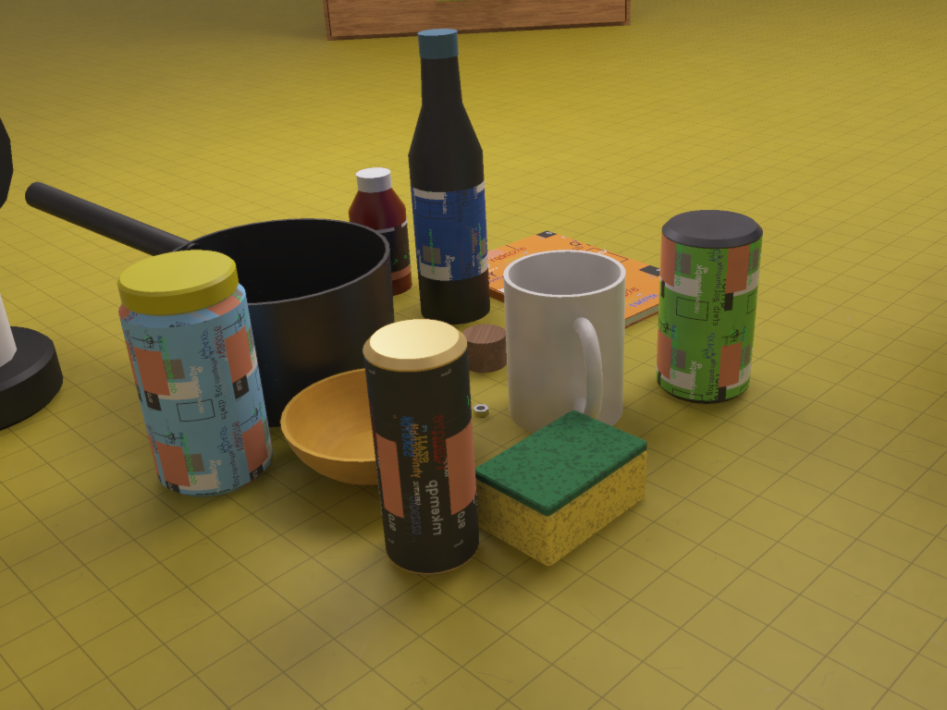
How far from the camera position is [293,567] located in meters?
0.55

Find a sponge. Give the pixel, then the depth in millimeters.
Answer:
[560, 485], 536 millimeters

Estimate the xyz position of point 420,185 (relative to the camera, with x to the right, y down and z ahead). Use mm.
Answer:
(-42, -134, 774)

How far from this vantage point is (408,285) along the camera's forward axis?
88.9 cm

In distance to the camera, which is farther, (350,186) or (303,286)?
(350,186)

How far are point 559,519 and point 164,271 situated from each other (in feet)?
0.89

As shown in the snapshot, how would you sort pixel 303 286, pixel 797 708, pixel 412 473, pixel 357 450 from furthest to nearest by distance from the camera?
pixel 303 286 > pixel 357 450 > pixel 412 473 > pixel 797 708

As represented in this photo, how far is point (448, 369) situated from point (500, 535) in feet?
0.41

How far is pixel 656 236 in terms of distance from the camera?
38.56 inches

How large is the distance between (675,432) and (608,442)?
0.10m

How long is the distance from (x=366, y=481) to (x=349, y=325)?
5.14 inches

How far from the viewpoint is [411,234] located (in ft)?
3.35

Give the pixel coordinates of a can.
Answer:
(707, 304)

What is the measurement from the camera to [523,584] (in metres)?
0.53

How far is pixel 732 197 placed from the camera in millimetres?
1073

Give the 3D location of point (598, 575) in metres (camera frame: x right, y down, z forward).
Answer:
(0.068, 0.119, 0.530)

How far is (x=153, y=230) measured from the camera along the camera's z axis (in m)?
0.77

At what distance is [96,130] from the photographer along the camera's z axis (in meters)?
1.50

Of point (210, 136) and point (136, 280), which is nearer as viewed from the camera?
point (136, 280)
